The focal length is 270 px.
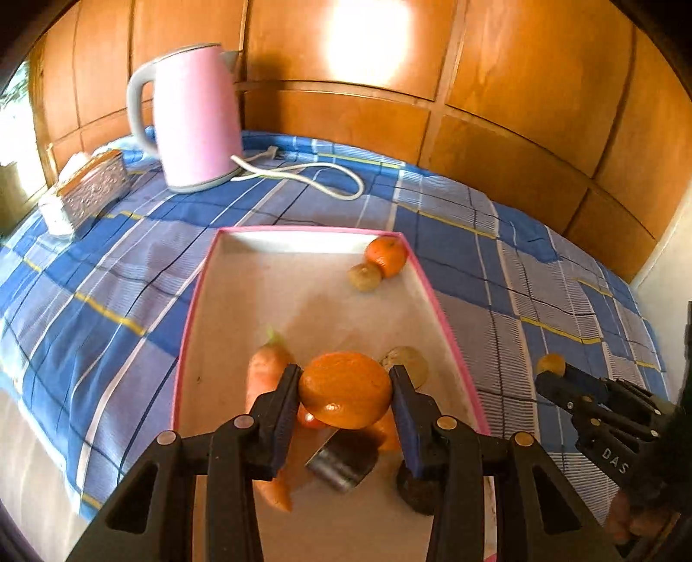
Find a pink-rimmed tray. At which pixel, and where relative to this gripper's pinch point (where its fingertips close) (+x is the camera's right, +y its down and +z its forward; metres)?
(203, 277), offset (-0.111, -0.054, 0.059)

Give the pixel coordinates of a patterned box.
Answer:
(92,189)

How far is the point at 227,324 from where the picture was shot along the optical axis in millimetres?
197

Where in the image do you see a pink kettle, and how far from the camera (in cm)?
(190, 117), 26.2 cm

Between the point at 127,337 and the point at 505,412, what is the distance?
32.6cm

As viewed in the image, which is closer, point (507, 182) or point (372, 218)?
point (372, 218)

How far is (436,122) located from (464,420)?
48.0 centimetres

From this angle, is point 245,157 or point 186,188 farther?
point 245,157

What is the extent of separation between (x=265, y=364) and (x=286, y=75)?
1.682 ft

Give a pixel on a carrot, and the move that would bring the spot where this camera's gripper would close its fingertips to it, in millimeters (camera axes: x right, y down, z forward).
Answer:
(264, 371), offset (-46, 6, 15)

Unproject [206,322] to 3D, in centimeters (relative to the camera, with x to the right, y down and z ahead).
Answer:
(-10.5, 1.7, 18.6)

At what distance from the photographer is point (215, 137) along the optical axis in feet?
1.006

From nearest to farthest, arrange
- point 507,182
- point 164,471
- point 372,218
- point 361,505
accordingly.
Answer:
point 164,471, point 361,505, point 372,218, point 507,182

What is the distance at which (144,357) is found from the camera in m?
0.165

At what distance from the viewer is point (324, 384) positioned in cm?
10.2

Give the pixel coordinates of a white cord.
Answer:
(312, 183)

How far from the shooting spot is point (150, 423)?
5.39 inches

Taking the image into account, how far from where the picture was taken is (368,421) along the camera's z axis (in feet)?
0.336

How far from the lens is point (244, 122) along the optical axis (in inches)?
17.20

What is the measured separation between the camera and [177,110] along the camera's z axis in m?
0.246

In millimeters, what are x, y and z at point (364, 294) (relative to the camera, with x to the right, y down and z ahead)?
(19, -6, 239)

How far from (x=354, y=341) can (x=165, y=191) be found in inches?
15.75

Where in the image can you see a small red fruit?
(309,419)
